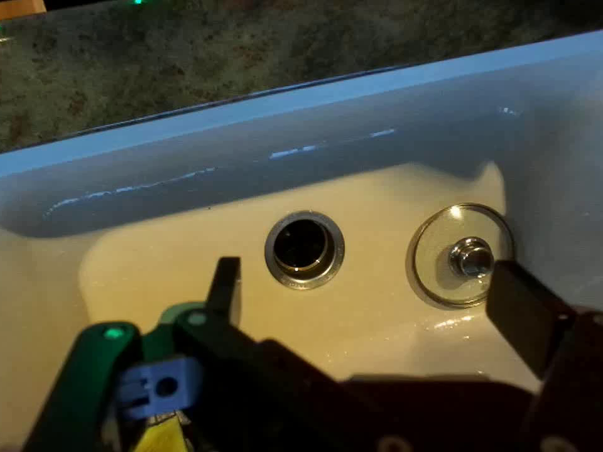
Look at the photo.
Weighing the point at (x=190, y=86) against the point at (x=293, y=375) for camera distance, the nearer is the point at (x=293, y=375).
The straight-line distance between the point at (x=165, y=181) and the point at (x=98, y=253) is 130 millimeters.
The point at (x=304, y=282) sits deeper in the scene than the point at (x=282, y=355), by 556 millimeters.
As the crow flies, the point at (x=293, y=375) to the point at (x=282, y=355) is 7 millimeters.
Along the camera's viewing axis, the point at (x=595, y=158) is 561 millimeters out.
